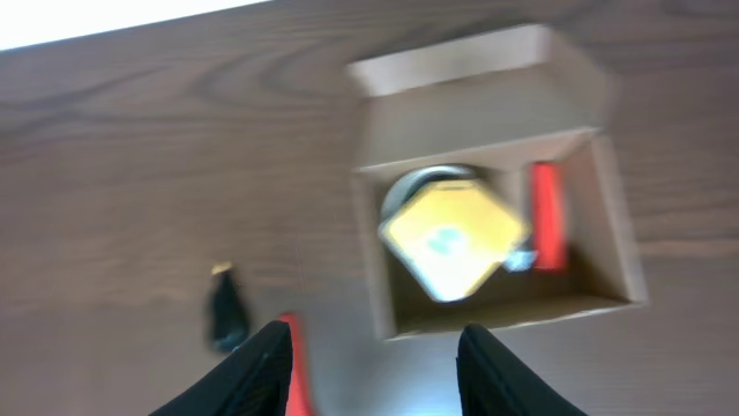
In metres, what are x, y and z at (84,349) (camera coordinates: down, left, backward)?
(0.170, 0.347, -0.448)

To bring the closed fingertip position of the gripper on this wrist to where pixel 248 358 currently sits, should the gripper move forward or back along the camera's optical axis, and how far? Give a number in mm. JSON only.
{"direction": "back", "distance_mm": 23}

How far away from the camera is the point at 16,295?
47.4cm

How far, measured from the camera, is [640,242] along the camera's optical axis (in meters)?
0.36

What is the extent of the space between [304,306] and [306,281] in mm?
28

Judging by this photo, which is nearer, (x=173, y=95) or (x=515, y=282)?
(x=515, y=282)

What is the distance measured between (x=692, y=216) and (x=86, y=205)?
68.4cm

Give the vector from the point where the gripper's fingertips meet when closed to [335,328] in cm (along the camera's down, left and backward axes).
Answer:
(9.5, 3.8, -30.6)

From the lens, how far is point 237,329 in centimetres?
39.3

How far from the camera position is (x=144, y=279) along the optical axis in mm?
447

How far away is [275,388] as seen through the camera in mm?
87

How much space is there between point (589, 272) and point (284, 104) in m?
0.37

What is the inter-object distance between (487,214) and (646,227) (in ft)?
0.62

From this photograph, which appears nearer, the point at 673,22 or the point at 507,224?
the point at 507,224

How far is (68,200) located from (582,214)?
0.60 metres

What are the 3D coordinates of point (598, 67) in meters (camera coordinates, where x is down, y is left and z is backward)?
(-0.148, -0.238, -0.390)

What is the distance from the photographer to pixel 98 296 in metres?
0.45

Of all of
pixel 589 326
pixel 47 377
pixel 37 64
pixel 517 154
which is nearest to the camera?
pixel 517 154

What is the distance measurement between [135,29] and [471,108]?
457 millimetres

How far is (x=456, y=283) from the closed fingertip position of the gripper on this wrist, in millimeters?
207

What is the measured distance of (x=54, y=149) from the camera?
1.618 ft

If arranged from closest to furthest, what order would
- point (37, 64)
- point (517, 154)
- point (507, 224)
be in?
point (507, 224)
point (517, 154)
point (37, 64)

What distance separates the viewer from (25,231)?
1.589ft

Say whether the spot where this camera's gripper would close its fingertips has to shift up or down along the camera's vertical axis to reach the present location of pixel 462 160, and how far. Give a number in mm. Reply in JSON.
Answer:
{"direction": "up", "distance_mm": 75}

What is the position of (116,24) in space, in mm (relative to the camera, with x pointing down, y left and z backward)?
(-242, 337, -488)

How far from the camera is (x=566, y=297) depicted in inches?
13.99

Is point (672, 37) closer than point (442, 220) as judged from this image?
No
